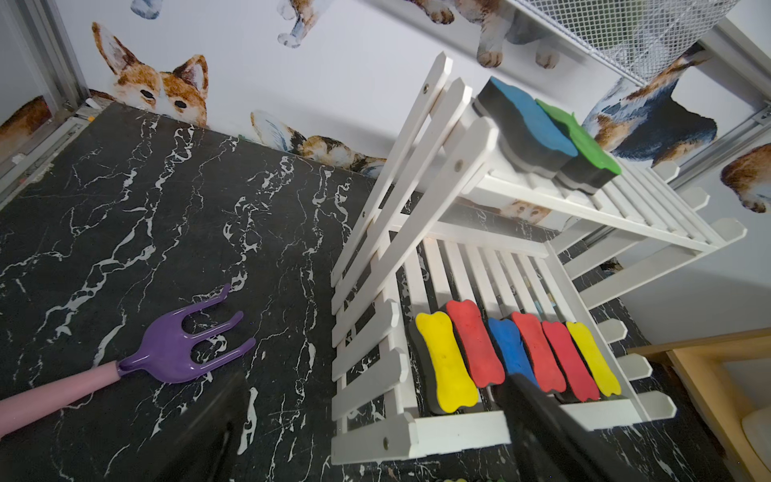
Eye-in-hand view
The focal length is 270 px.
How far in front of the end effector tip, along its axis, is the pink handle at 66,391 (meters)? 0.081
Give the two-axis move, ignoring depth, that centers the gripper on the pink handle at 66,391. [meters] left by 0.255, then down by 0.119
